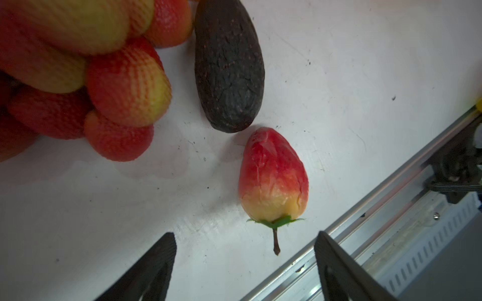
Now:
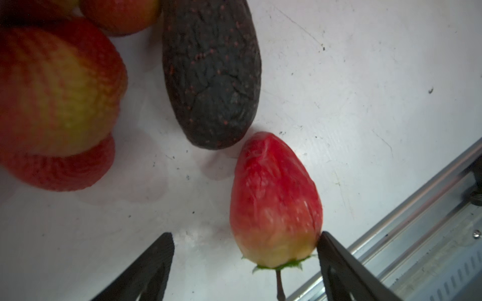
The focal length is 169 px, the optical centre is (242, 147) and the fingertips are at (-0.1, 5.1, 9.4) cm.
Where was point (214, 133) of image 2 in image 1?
[232, 118]
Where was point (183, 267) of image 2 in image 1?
[198, 233]
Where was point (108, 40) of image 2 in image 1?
[155, 51]
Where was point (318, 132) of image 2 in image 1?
[306, 127]
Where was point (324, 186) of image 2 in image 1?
[311, 171]
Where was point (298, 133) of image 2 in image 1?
[291, 128]
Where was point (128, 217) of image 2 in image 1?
[157, 189]
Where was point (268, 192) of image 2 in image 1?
[267, 164]
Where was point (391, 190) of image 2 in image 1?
[365, 176]
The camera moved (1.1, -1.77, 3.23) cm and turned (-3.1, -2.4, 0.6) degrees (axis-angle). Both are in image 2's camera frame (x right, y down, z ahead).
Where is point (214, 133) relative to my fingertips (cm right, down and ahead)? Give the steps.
In image 1: (232, 118)
Lens distortion: small
With the camera's turn undone = (232, 118) rotated by (3.1, 2.4, -0.6) degrees = (239, 109)
Disparity in x = 239 - 214 = 25 px
Pixels from centre = 239 - 242 = -3 px
Depth = (focal length * move right - pixels from centre * move ahead) / disparity = (169 * 1.1 - (-3) * 3.23) / 25 = (185.9 - (-9.69)) / 25 = 195.59 / 25 = 7.8 cm
Right of the camera = (x - centre x) * depth / focal length = (214 - 242) * 7.8 / 169 = -1.3 cm
Down from the camera = (y - centre y) * depth / focal length = (133 - 147) * 7.8 / 169 = -0.6 cm
Offset = (right, down, depth) - fingertips = (-1.3, -0.6, 7.8) - (-0.1, 5.1, 9.4) = (-1.2, -5.7, -1.6) cm
Would the fingertips close on that exact spot? no
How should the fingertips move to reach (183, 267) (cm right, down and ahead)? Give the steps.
In image 1: (198, 233)
Lens distortion: small
With the camera's turn undone = (198, 233) rotated by (3.1, 2.4, -0.6) degrees = (207, 221)
Disparity in y = 221 - 267 = -46 px
Pixels from centre = 221 - 147 = 74 px
Depth = (focal length * move down - pixels from centre * move ahead) / disparity = (169 * (-1.77) - 74 * 3.23) / (-46) = (-299.13 - 239.02) / (-46) = -538.15 / (-46) = 11.7 cm
Right of the camera ≈ -4.1 cm
Down from the camera ≈ 7.7 cm
Offset = (right, down, depth) - fingertips = (-4.1, 7.7, 11.7) - (-0.1, 5.1, 9.4) = (-4.0, 2.6, 2.3) cm
Would the fingertips close on that exact spot? no
